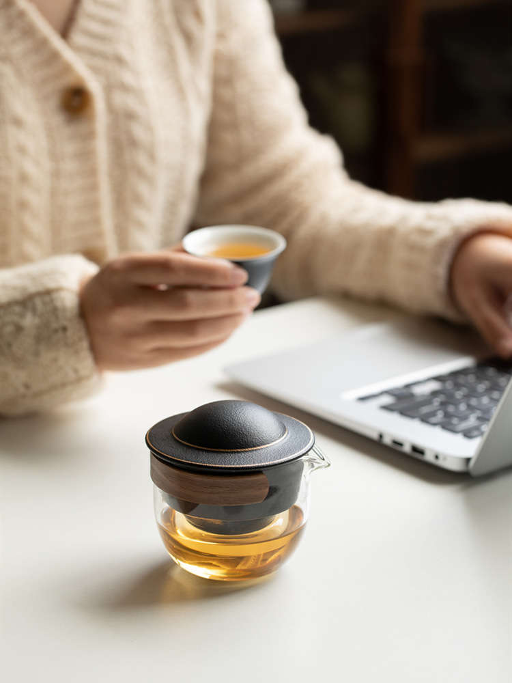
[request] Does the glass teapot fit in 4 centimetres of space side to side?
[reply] No.
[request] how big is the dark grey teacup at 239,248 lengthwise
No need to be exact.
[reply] 7 centimetres.
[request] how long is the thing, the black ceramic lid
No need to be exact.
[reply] 9 centimetres.
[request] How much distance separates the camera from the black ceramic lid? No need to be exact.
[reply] 68 centimetres.
